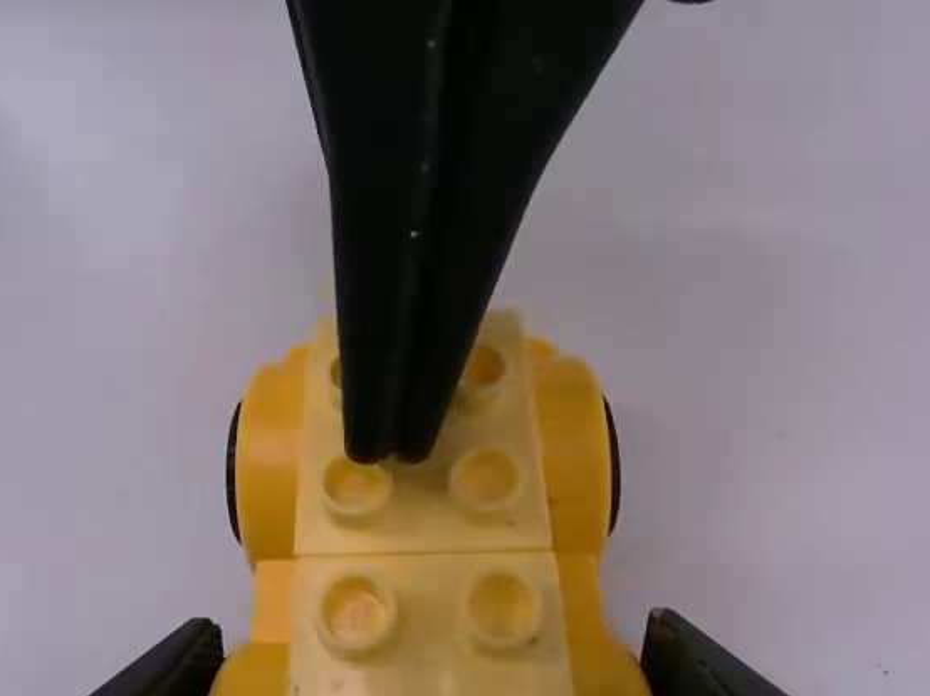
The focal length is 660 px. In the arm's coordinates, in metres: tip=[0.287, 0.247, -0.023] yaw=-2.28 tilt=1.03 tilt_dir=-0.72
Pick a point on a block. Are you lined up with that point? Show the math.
Block: at (430, 695)
Where the gripper would land if lowered vertically: (431, 651)
Error right in the picture ≈ -0.001 m
Error up in the picture ≈ -0.010 m
Picture right, in the arm's axes = (cos(yaw), sin(yaw)) = (cos(-2.28), sin(-2.28)) = (-0.651, -0.759)
Picture up, in the arm's axes = (-sin(yaw), cos(yaw)) = (0.759, -0.651)
Move = error right × picture right + error up × picture up = -0.001 × (-0.651, -0.759) + (-0.010) × (0.759, -0.651) = (-0.007, 0.007) m
Target = tip + move = (0.287, 0.247) + (-0.007, 0.007) = (0.280, 0.254) m
Length of the move = √((-0.007)² + 0.007²) = 0.010 m
Lined up (within 0.02 m)? 0.010 < 0.02, so yes
